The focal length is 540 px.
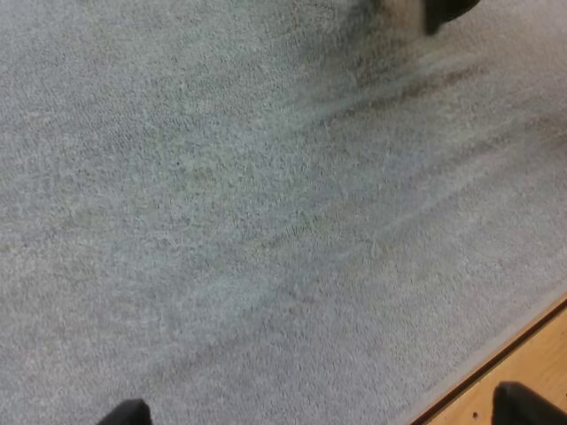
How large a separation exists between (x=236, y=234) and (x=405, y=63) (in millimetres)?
205

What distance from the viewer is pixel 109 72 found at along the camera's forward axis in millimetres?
349

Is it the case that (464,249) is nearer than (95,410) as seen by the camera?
No

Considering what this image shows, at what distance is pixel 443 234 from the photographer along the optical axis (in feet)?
1.28

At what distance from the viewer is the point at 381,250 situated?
1.217ft

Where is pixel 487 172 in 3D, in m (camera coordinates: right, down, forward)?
(0.149, -0.039, 0.423)

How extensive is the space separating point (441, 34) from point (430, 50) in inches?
0.86

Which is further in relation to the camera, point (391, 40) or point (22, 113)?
point (391, 40)

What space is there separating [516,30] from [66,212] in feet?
1.34

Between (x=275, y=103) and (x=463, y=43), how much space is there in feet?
0.62

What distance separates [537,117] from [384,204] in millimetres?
178

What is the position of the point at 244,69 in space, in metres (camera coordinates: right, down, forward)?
(-0.037, -0.108, 0.382)

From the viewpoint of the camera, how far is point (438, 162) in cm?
41.1

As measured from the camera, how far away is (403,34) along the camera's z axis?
44.2 cm

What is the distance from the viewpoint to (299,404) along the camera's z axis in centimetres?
32.0

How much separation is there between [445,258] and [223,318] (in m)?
0.17

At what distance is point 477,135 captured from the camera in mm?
433

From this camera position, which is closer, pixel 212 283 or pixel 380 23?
pixel 212 283

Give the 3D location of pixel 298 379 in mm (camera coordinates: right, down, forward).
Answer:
(1, 95, 324)

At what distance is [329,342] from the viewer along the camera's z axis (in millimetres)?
338

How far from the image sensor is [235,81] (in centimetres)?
37.7
